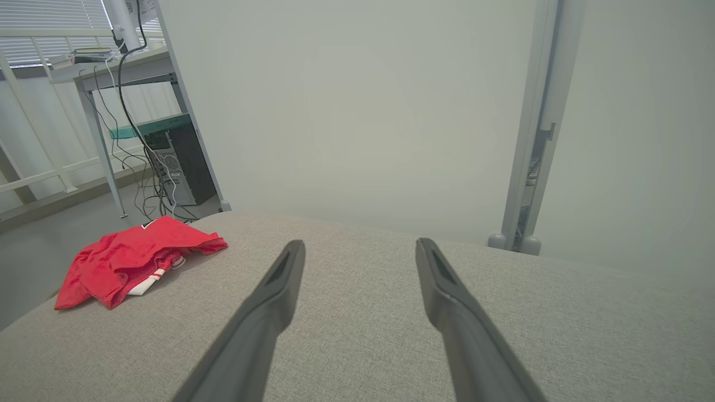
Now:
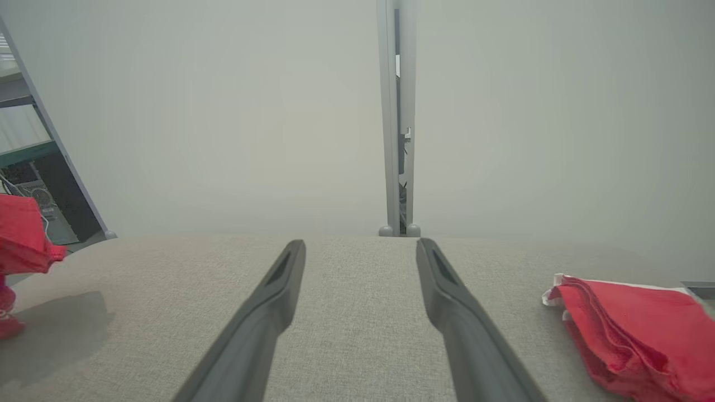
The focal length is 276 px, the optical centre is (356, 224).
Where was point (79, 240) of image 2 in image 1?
[196, 203]
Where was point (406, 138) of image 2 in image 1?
[548, 135]
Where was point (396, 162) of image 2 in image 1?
[527, 162]
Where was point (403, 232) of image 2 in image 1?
[518, 244]
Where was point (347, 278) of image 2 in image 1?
[484, 303]
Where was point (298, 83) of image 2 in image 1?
[426, 66]
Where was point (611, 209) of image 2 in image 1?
out of view
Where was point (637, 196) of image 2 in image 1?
out of view
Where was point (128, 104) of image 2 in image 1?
[254, 84]
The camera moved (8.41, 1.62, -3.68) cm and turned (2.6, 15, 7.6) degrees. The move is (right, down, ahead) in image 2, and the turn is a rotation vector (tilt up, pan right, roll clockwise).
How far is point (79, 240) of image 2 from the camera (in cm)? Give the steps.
Same point in image 1: (196, 203)
Lens distortion: too large to triangulate
Depth ≈ 141.1 cm
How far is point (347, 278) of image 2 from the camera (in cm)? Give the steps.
Same point in image 1: (484, 303)
Lens distortion: small
Without the rotation = (484, 303) rotated by (-2.6, -15, -7.6) degrees = (414, 298)
Shift in x = 414 − 347 = 67 px
Pixels from centre = 414 − 356 = 58 px
Depth = (focal length × move right − pixels from centre × move ahead) / shift = (276 × 8.41 − 58 × (-3.68)) / 67 = (2321.16 − (-213.44)) / 67 = 2534.6 / 67 = 37.8 cm
